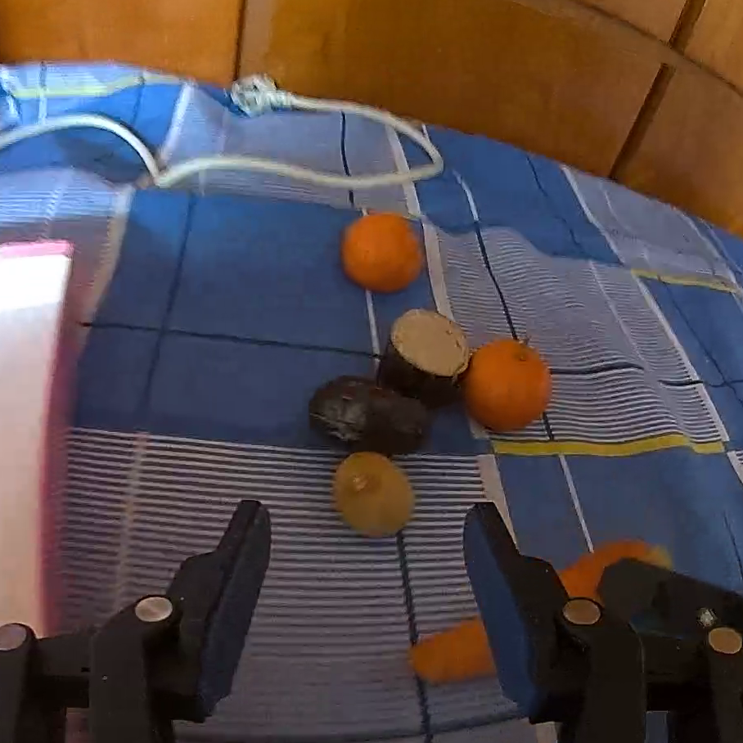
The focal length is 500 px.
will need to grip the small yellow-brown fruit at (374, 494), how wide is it The small yellow-brown fruit at (374, 494): about 2.9 centimetres.
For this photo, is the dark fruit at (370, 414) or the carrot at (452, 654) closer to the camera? Going with the carrot.
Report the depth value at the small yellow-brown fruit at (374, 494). I'd estimate 15.4 centimetres.
